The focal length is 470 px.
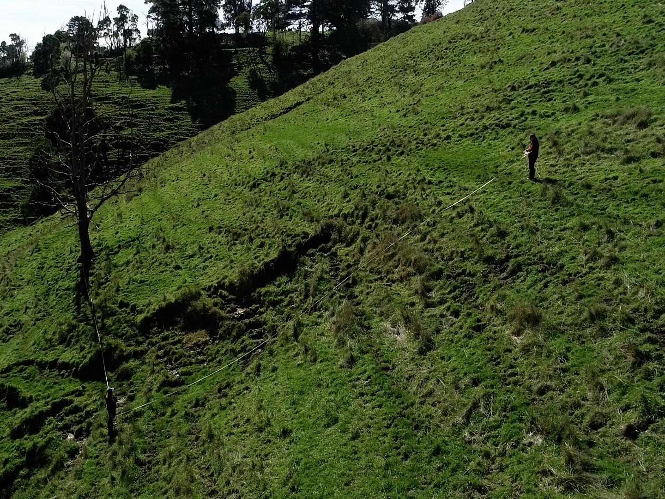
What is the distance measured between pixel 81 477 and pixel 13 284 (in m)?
18.1

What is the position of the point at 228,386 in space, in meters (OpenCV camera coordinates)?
(-3.78, 4.97, 16.66)

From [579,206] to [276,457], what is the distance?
13.0 metres

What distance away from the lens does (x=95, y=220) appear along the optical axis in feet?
108

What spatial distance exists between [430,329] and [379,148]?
15.9 meters

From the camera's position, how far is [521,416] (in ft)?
36.7

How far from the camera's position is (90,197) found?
134 ft

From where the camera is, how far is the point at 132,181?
40.4m

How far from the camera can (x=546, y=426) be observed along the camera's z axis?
10.6m

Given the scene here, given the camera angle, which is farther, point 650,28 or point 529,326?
point 650,28

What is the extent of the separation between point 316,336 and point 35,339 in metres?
14.5

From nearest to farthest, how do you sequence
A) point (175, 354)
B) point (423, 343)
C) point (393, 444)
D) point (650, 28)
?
point (393, 444)
point (423, 343)
point (175, 354)
point (650, 28)

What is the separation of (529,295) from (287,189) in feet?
53.1

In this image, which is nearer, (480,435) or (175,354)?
(480,435)

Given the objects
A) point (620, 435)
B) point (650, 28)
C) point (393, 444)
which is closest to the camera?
point (620, 435)

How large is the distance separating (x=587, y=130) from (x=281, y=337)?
16.1 meters

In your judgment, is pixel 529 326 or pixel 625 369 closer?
pixel 625 369

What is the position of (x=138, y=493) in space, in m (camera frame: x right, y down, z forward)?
(-5.86, 7.37, 13.62)

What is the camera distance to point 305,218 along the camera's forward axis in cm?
2357

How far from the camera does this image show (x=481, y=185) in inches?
824

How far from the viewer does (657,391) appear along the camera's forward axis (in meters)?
10.4

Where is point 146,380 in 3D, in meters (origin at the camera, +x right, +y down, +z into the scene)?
(-7.33, 5.16, 17.79)

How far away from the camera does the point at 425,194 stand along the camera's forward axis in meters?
21.9
